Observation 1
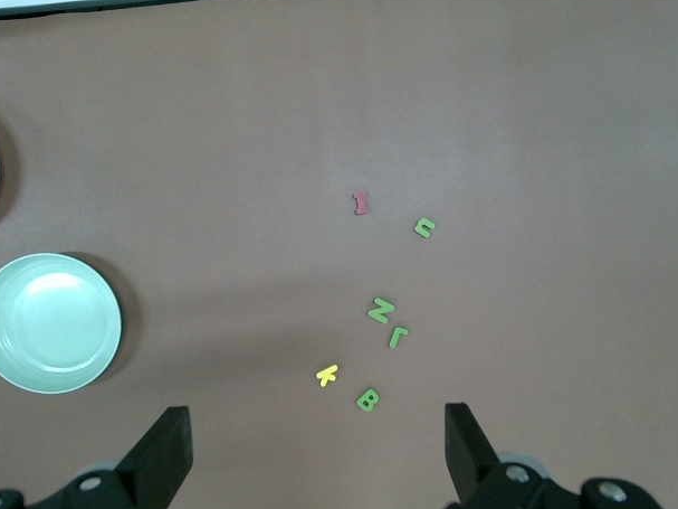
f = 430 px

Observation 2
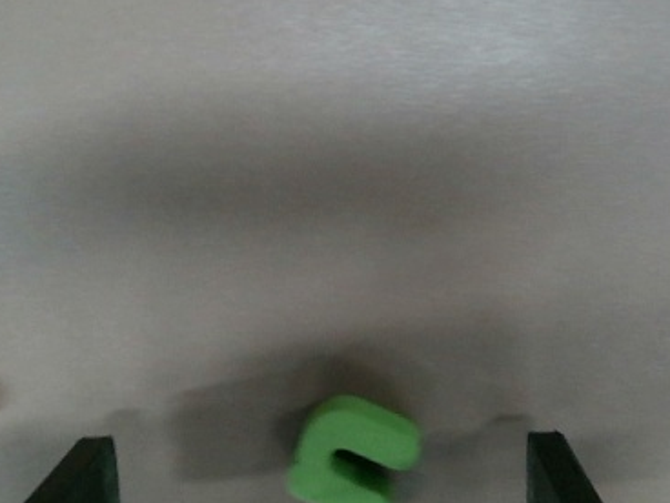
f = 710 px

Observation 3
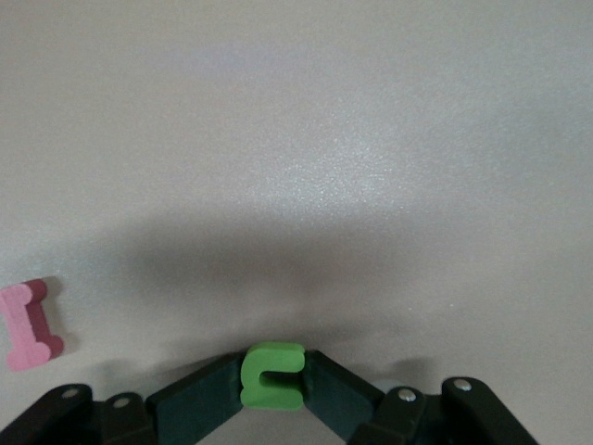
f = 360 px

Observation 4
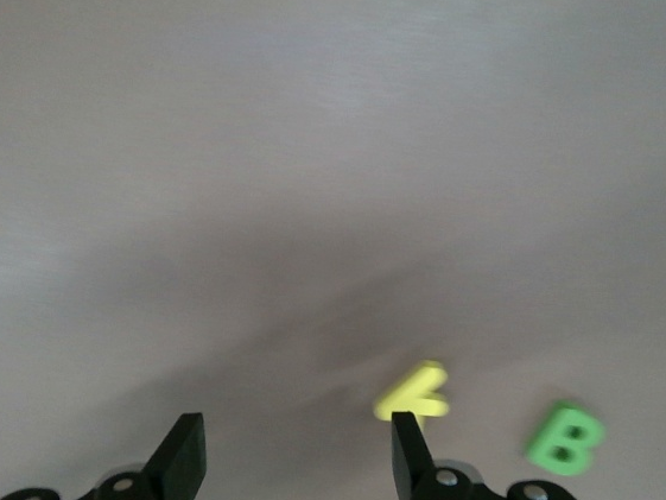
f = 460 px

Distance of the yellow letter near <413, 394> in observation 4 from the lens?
Maybe 18.5 cm.
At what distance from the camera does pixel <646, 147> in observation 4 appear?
Its depth is about 16.6 cm.
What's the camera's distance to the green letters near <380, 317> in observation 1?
I'd say 57.6 cm.
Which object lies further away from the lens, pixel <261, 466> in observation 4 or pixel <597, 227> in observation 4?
That's pixel <261, 466> in observation 4.
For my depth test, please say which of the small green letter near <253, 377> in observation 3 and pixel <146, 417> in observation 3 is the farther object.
The more distant is the small green letter near <253, 377> in observation 3.
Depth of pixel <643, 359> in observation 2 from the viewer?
About 15.2 cm from the camera.
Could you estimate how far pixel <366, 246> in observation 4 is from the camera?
It's about 17.6 cm away.
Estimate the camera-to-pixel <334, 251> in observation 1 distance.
Looks like 56.9 cm.
